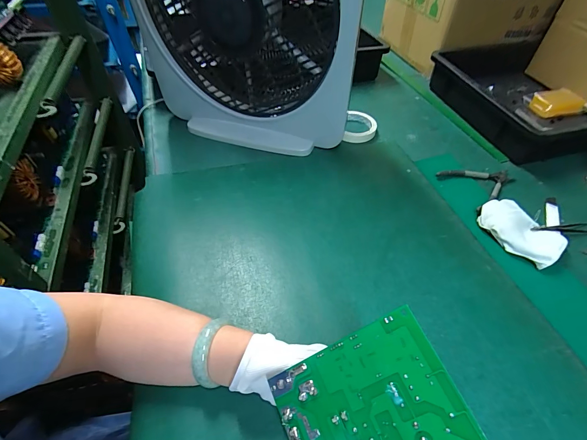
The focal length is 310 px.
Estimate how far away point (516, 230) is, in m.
0.479
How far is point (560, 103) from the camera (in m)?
0.720
